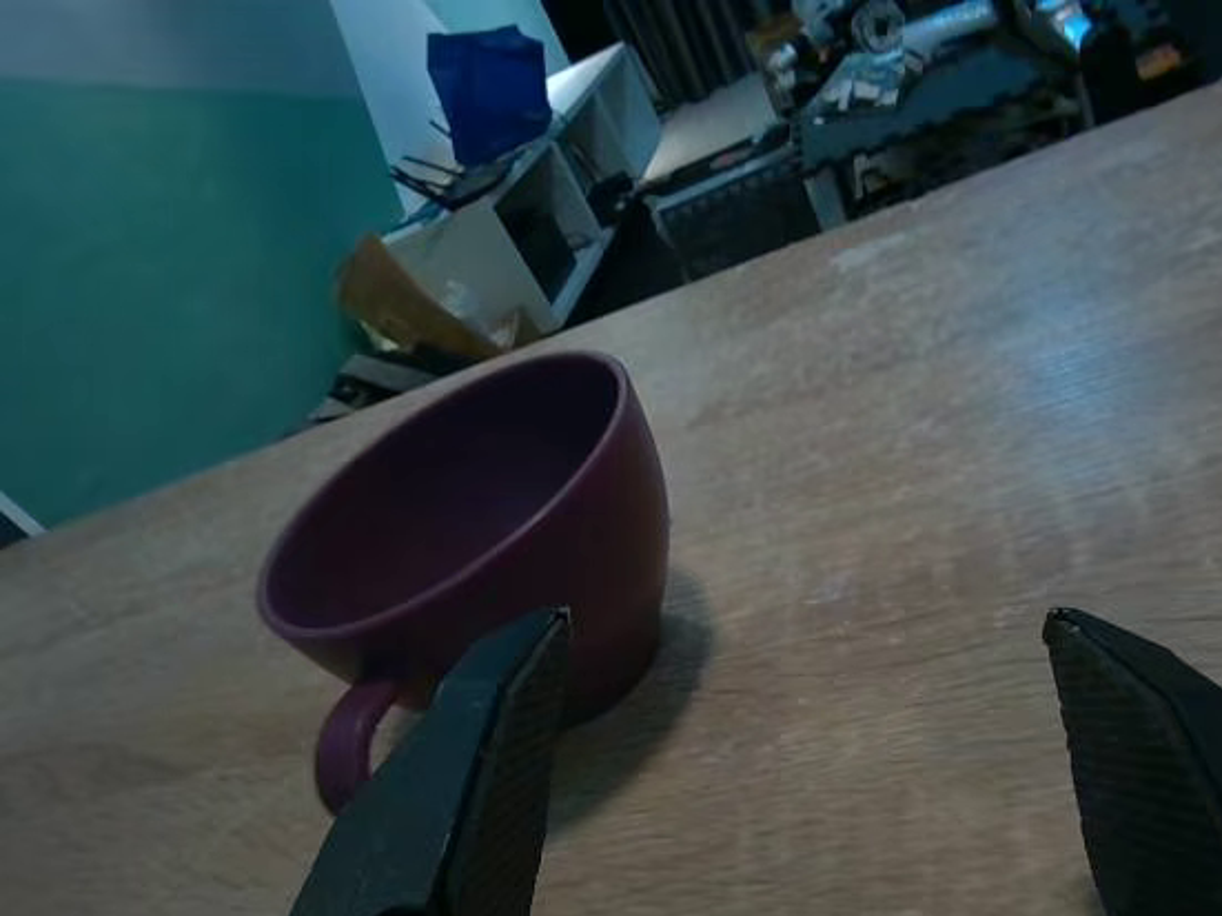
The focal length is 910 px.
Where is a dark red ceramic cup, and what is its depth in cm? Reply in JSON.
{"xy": [511, 542], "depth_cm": 17.8}
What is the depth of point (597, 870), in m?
0.178
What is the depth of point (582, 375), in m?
0.235
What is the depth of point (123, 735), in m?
0.320
